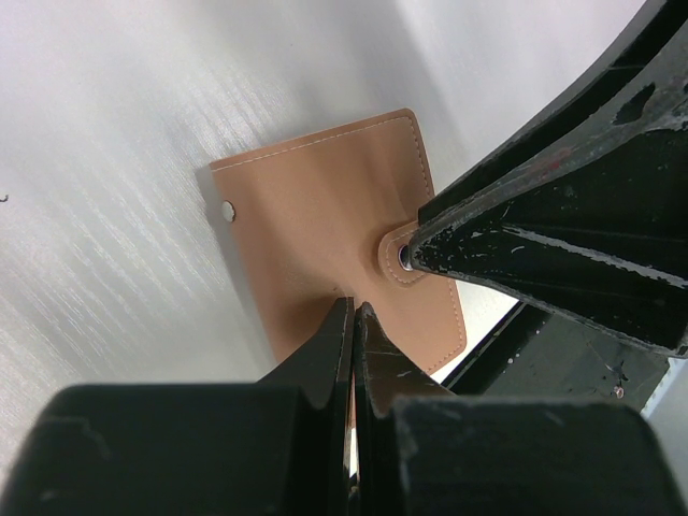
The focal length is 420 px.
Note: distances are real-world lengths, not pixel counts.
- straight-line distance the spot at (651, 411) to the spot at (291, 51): 32.0 cm
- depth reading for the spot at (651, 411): 28.5 cm
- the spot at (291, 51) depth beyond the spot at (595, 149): 5.6 cm
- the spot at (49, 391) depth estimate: 12.2 cm
